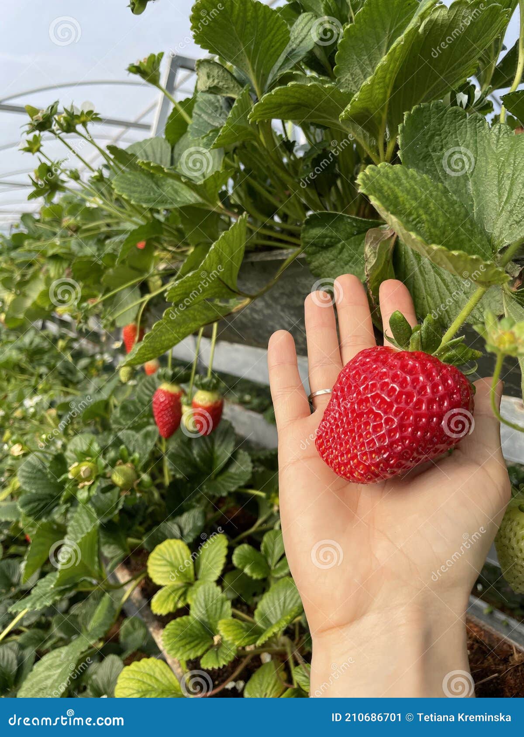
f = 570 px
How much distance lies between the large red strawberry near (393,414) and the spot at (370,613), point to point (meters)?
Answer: 0.115 meters.
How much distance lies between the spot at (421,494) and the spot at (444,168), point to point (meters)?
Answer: 0.149 meters.
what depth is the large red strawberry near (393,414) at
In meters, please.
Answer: 0.239 meters.
